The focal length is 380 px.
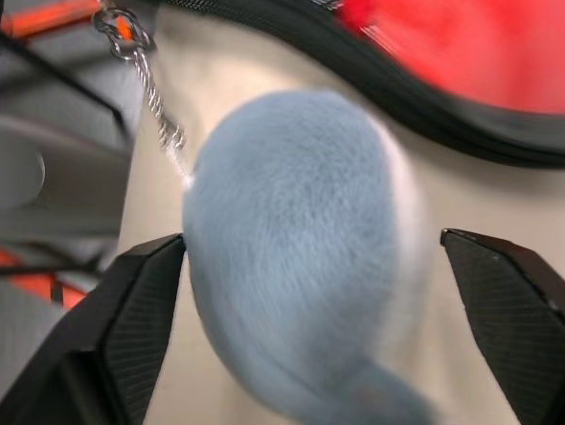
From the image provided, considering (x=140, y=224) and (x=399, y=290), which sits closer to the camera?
(x=399, y=290)

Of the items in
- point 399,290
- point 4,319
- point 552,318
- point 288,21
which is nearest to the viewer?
point 552,318

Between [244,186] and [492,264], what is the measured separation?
0.06 meters

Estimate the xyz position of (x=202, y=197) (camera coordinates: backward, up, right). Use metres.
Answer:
(-0.094, 0.004, -0.020)

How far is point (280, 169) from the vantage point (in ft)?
0.29

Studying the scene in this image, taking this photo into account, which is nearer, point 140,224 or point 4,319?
point 140,224

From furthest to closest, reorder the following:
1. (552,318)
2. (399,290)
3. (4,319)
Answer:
(4,319) > (399,290) > (552,318)

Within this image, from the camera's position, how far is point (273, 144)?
0.304ft

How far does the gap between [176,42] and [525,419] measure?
0.17 metres

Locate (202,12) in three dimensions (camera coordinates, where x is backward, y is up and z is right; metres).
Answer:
(-0.158, 0.084, -0.034)

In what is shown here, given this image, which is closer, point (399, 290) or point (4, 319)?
point (399, 290)

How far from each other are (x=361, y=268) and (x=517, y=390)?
0.04 m

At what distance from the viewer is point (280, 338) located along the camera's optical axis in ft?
0.27

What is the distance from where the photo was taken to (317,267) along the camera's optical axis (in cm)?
8.3

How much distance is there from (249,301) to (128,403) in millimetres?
31

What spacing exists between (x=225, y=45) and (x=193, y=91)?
0.02 metres

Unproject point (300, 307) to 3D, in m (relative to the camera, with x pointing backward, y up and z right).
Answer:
(-0.082, -0.021, 0.004)

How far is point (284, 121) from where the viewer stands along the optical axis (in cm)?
9.4

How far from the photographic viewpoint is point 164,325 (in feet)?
0.27

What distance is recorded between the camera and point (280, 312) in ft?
0.27

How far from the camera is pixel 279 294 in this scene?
0.273 ft

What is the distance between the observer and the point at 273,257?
8.5 cm
